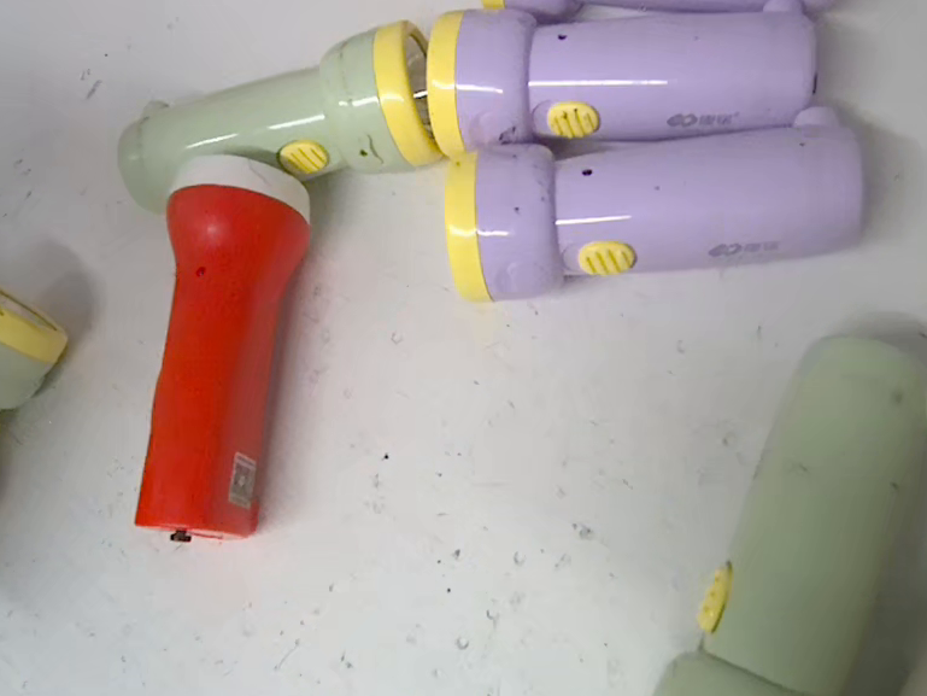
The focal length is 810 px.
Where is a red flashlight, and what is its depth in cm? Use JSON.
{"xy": [240, 205], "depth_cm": 26.7}
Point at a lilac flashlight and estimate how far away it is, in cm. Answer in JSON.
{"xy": [722, 200], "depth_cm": 23.3}
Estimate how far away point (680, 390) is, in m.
0.253
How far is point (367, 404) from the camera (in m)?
0.280
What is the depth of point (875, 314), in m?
0.245
